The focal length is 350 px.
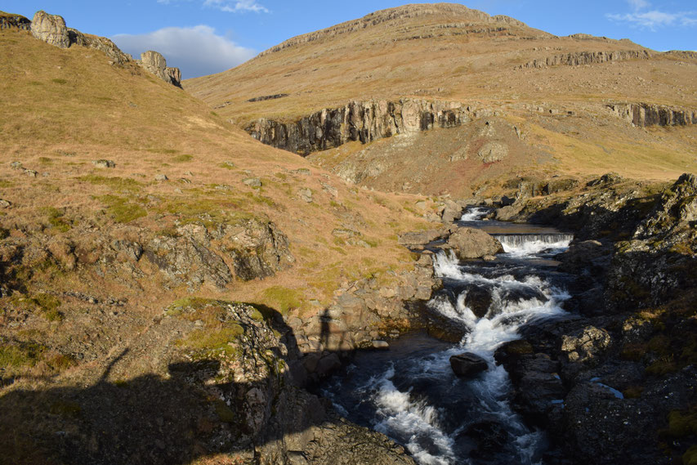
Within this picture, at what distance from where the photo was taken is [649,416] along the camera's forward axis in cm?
1562

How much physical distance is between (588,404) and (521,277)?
71.2 ft

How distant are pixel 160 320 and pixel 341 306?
16864 millimetres

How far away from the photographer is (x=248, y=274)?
32625mm

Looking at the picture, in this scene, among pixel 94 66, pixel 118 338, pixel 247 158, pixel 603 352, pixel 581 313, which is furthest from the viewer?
pixel 94 66

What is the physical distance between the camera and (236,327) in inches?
693

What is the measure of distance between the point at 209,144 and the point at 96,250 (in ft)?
133

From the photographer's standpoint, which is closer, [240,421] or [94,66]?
[240,421]

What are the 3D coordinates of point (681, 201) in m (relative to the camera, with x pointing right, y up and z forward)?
(28.96, 2.70, 30.59)

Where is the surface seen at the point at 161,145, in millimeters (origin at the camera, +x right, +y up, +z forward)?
(-30539, 14269, 57344)

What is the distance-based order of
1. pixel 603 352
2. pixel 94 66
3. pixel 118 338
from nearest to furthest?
pixel 118 338 < pixel 603 352 < pixel 94 66

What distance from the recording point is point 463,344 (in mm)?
29500

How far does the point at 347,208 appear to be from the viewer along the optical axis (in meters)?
52.0

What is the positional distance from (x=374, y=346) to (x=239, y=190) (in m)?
27.2

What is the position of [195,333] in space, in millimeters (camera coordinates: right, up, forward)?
(-7257, -4773, 16688)

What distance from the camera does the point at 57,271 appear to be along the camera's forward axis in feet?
73.5

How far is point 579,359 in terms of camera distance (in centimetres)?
2216

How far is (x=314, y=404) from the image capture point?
19656 millimetres

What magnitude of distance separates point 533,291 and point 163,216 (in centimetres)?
3634

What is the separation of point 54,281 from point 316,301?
18380mm

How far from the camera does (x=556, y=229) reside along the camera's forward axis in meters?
58.5

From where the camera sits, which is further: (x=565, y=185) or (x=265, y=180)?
(x=565, y=185)

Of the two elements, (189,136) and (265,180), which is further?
(189,136)
